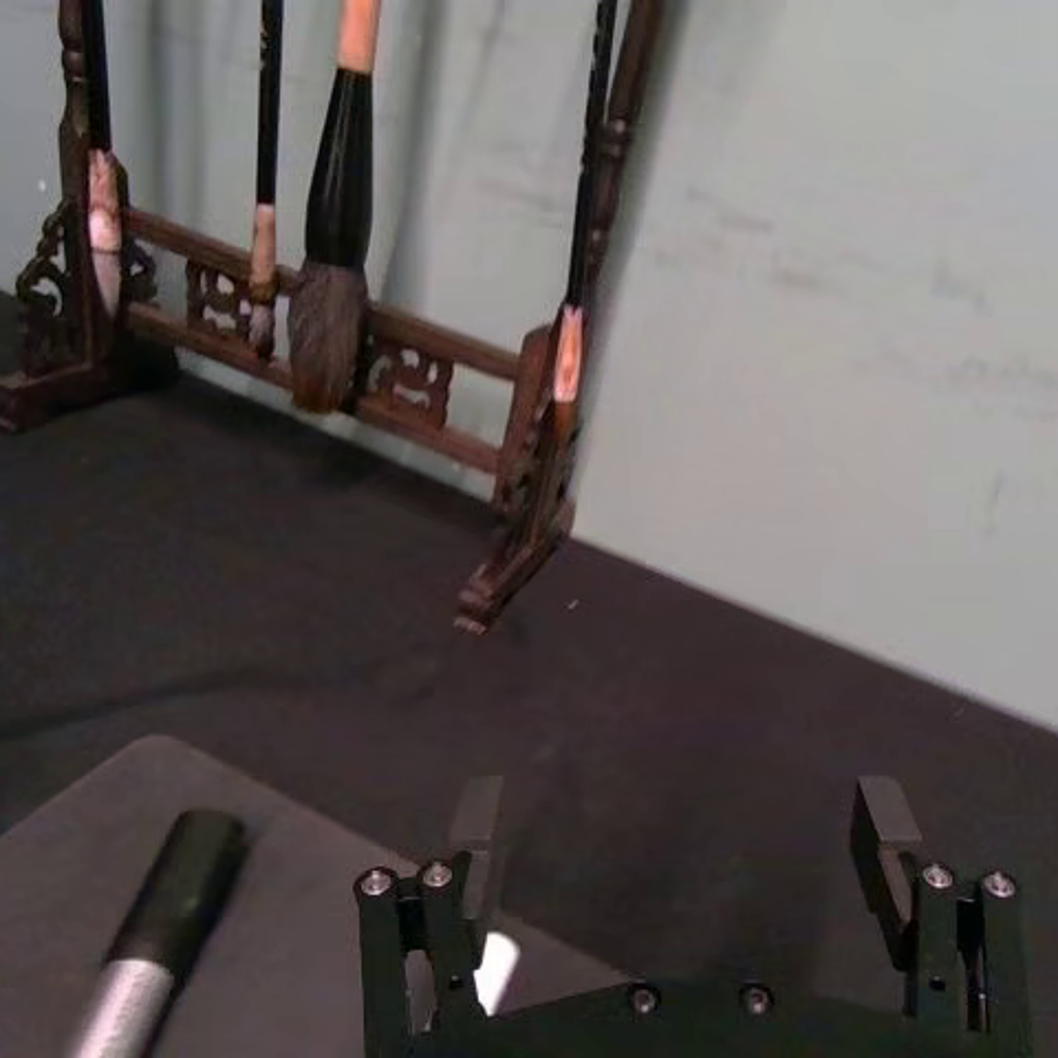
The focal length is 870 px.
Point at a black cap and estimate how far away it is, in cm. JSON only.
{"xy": [186, 893], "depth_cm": 22.8}
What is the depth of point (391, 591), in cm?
38.3
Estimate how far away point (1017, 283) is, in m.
0.34
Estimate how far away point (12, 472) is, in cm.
38.8
